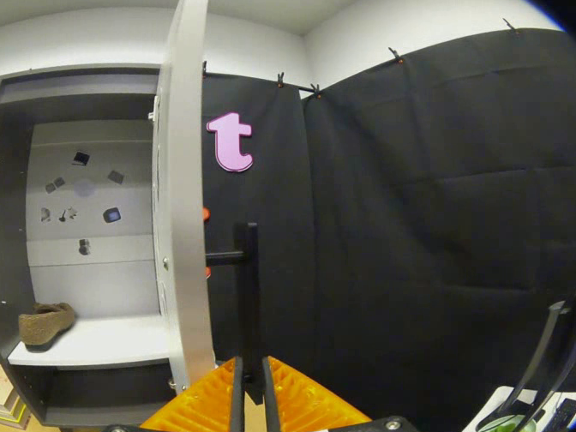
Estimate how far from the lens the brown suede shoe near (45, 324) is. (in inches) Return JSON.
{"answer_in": 13}
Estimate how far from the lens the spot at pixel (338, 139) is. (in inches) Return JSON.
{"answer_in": 43}
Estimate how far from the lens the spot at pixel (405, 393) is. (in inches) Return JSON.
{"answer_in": 30}
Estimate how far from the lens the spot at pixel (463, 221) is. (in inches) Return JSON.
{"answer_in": 29}
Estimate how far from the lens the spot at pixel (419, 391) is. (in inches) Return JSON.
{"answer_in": 29}
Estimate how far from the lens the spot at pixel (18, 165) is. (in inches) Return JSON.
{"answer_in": 16}
